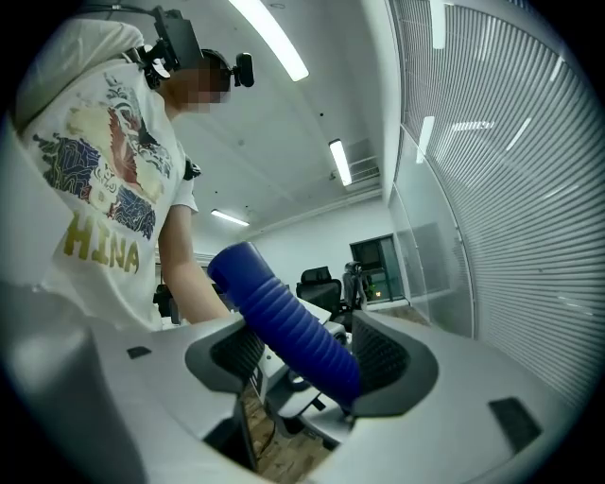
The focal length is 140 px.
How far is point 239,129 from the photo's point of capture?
205.4 centimetres

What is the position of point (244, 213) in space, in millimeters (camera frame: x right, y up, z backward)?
(-2077, 943, -4523)

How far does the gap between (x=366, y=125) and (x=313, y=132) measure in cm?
112.7

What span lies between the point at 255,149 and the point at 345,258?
3.45m

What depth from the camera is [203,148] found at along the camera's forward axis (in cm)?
211.9

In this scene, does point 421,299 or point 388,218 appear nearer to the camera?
point 421,299

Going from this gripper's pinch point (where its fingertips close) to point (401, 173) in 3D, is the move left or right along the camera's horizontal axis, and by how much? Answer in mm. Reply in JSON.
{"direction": "right", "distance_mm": 1418}

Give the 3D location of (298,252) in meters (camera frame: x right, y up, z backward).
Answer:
(-0.248, -0.368, -4.448)

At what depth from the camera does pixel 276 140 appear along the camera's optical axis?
245.3cm

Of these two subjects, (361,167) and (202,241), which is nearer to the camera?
(361,167)

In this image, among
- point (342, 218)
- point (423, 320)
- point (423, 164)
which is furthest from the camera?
point (342, 218)

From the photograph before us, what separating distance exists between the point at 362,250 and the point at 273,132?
3.54 metres

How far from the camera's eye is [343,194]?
13.083 feet

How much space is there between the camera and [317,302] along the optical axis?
4.809 ft

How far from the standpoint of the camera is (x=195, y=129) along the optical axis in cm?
170.5

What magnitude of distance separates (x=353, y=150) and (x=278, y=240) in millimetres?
3469

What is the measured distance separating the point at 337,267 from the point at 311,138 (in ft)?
10.73

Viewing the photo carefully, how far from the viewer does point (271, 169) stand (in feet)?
10.31

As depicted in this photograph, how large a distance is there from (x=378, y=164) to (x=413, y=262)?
7.234 feet

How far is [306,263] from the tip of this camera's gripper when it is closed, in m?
4.24

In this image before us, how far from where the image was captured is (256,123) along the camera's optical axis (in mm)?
2027

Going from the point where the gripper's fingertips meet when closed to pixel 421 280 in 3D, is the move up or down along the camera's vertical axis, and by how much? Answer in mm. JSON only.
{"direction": "down", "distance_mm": 609}

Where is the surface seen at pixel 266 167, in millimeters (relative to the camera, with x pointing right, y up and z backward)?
(-935, 1716, -3051)

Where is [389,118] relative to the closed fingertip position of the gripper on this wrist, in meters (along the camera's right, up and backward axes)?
(1.042, 1.571, -1.178)

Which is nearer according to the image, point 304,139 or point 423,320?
point 423,320

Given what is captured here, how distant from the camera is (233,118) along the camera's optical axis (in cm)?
182.2

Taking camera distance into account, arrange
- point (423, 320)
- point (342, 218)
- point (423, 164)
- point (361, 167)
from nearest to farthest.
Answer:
point (423, 164), point (423, 320), point (361, 167), point (342, 218)
